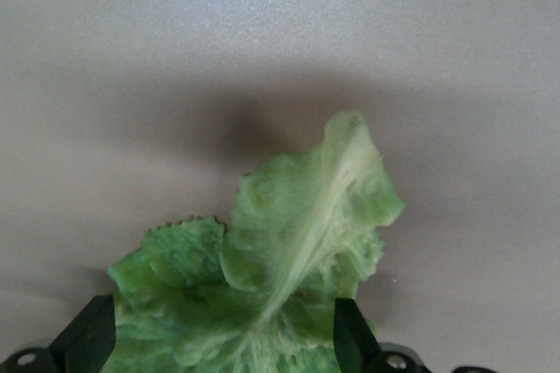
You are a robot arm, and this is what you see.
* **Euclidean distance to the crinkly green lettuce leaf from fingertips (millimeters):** 21
